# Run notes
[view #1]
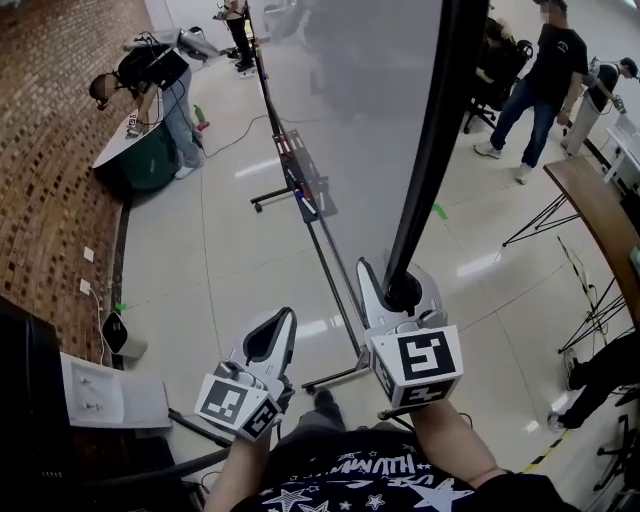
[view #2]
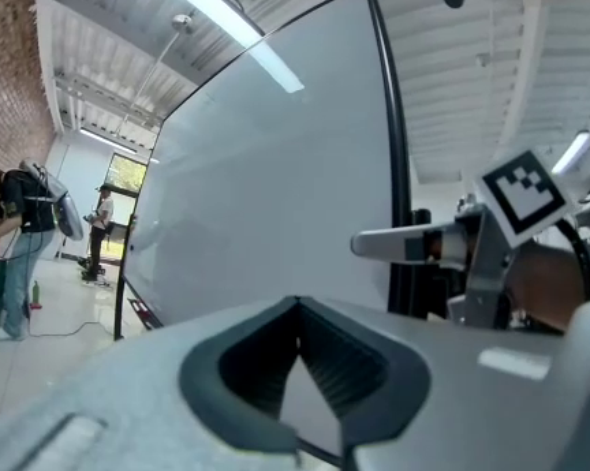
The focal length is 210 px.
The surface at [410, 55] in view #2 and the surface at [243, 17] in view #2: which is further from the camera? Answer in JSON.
{"answer": "surface at [410, 55] in view #2"}
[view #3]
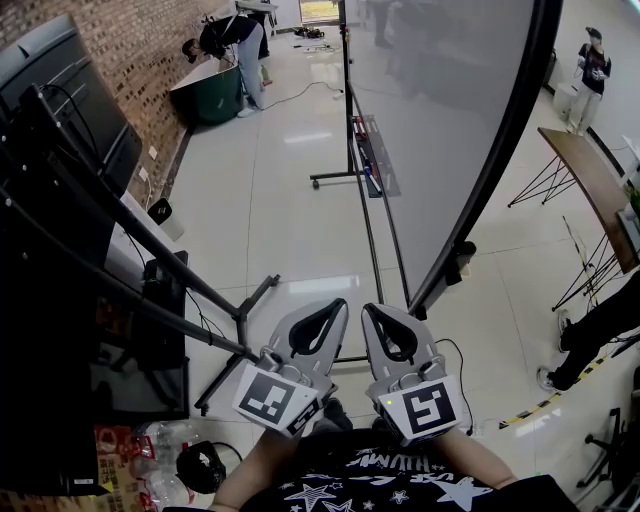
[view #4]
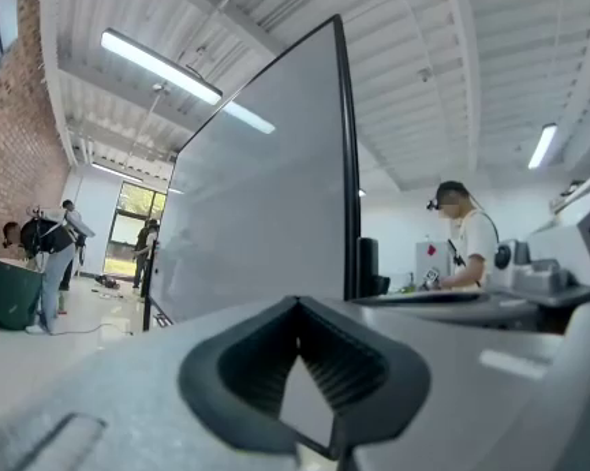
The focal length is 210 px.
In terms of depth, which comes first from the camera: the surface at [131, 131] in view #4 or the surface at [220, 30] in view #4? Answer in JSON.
{"answer": "surface at [220, 30] in view #4"}
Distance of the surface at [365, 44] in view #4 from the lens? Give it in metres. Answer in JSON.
{"answer_m": 1.147}
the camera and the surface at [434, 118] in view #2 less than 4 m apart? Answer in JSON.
{"answer": true}
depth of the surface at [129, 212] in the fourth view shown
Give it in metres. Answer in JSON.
{"answer_m": 3.496}
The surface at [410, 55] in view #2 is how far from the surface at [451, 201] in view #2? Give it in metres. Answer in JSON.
{"answer_m": 2.843}
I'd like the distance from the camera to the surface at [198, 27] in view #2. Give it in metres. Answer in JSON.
{"answer_m": 1.067}
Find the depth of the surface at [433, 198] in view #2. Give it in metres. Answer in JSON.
{"answer_m": 3.366}
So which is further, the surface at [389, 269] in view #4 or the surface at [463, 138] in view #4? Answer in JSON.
{"answer": "surface at [389, 269] in view #4"}
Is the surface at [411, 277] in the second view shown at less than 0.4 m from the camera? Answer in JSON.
{"answer": true}
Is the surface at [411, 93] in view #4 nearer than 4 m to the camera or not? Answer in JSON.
{"answer": true}
